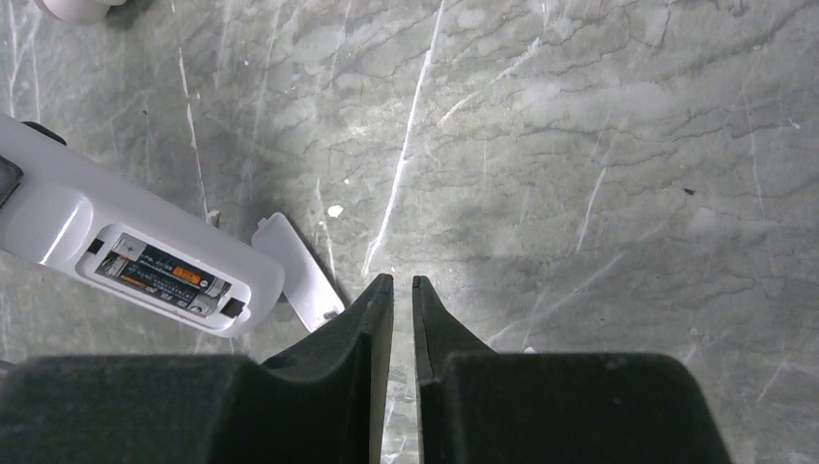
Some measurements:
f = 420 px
If you want to line up with the batteries at (x=165, y=276), is it a left or a right move? Answer: left
Can you tell me the distance from the gripper's fingers to the loose white battery cover at (x=299, y=276) (cm)? Number only. Answer: 8
how far forward must the claw go to be level with the batteries at (x=165, y=276)
Use cm. Number only. Answer: 1
